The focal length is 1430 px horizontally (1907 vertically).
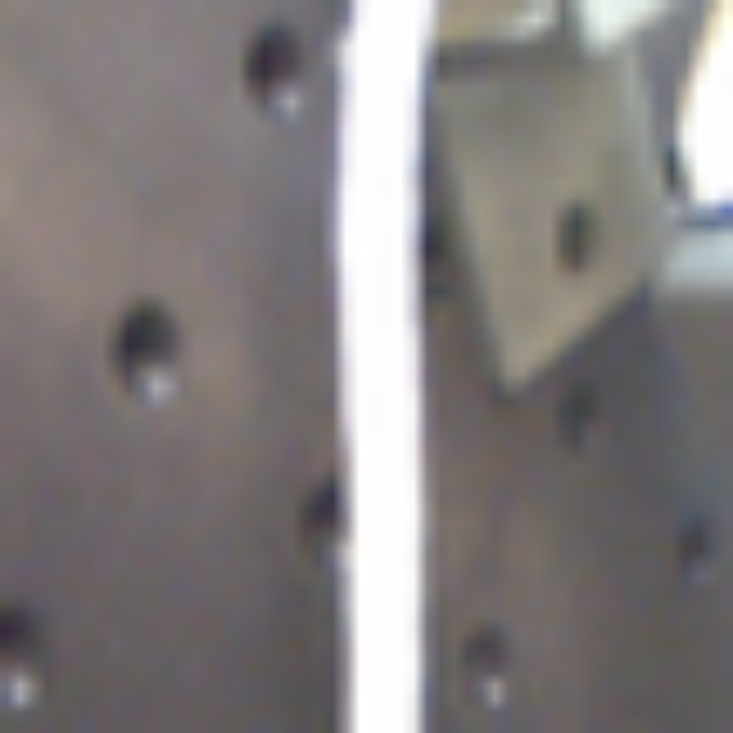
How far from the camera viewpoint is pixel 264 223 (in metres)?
0.14

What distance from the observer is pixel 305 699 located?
0.467 ft

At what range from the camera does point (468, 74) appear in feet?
0.45

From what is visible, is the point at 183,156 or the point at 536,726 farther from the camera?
the point at 536,726

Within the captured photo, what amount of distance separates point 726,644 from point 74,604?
8.9 centimetres

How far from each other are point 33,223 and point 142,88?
0.047 ft

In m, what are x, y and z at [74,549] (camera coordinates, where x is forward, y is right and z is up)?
(0.128, -0.026, -0.013)

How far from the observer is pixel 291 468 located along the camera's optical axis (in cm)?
14.0

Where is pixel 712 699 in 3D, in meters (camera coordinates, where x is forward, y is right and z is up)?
(0.177, 0.044, -0.032)

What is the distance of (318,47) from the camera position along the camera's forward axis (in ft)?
0.46

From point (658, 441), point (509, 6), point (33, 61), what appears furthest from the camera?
point (658, 441)

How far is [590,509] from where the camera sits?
0.16 m

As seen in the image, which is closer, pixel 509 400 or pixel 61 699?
pixel 61 699

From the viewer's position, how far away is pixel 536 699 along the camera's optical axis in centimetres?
16.0

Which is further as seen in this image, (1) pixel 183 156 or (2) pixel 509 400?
(2) pixel 509 400

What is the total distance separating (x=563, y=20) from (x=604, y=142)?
3.5cm

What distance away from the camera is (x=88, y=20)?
126 millimetres

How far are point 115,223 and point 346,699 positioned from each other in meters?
0.04

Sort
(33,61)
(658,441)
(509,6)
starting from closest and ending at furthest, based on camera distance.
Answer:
1. (33,61)
2. (509,6)
3. (658,441)

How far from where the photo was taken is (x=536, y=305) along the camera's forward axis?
0.15 meters

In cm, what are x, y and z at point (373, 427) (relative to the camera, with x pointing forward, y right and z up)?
(12.5, 0.1, -0.4)
